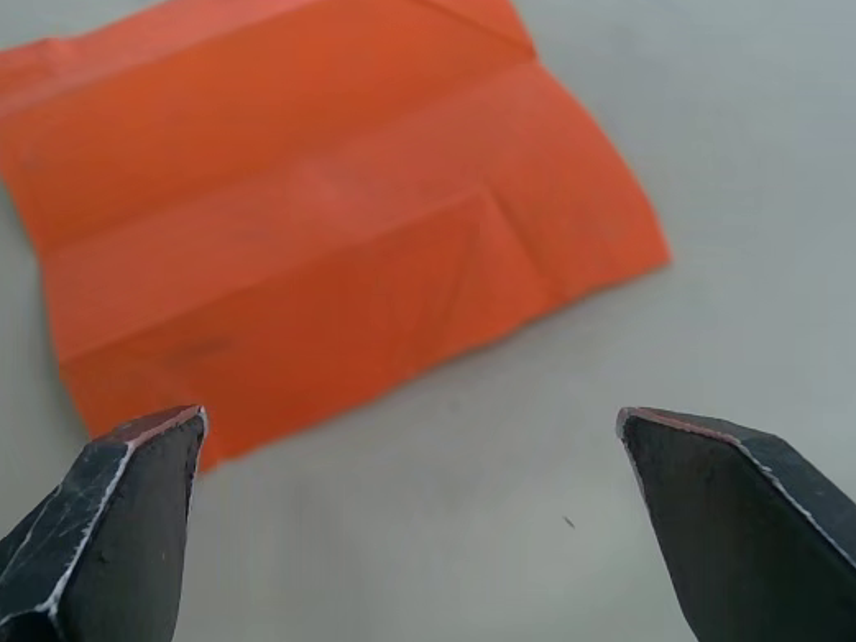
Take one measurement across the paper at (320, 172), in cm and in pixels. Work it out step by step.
True span ≈ 15.2 cm
Endpoints: (43, 282), (555, 80)
Apparent span = sqrt((555 - 43)^2 + (282 - 80)^2) = 550 px
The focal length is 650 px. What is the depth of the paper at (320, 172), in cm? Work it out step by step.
Depth = focal length * true span / apparent span = 650 * 15.2 / 550 = 18.0 cm
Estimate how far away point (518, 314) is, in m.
0.159
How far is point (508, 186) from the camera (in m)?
0.173
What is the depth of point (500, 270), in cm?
16.4
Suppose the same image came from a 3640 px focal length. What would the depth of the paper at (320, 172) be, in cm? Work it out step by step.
Depth = focal length * true span / apparent span = 3640 * 15.2 / 550 = 100.6 cm
